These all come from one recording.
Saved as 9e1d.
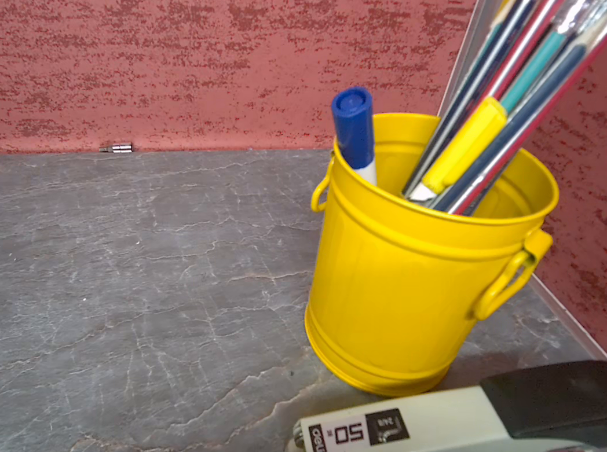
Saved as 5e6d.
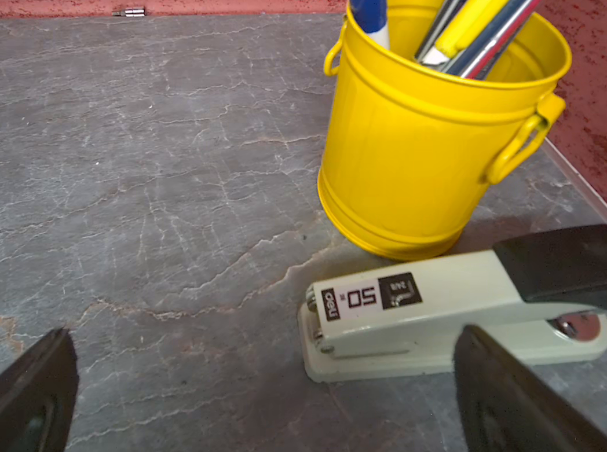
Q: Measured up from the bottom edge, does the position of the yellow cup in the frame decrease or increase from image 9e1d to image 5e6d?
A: Increase
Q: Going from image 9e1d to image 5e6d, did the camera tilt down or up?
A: Down
